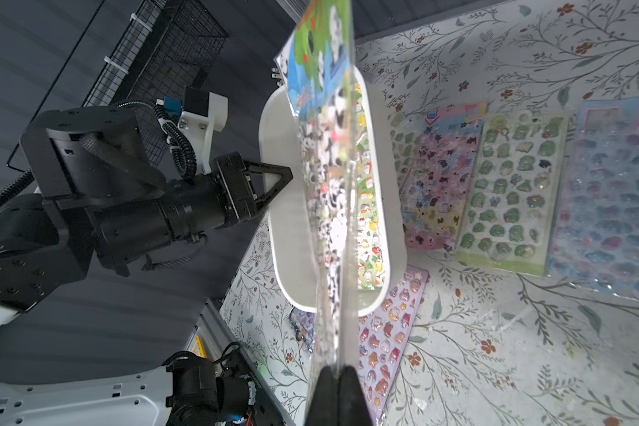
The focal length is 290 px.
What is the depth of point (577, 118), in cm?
33.4
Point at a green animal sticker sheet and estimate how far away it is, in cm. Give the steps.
Pixel: (511, 207)
Edges: (499, 268), (524, 112)
Size in the image = sqrt((524 - 499)^2 + (268 - 112)^2) = 158 px
Real size: about 19.6 cm
Depth = focal length * real size / size in the image = 290 * 19.6 / 158 = 36.0 cm
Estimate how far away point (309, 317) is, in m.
0.498
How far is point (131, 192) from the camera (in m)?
0.227
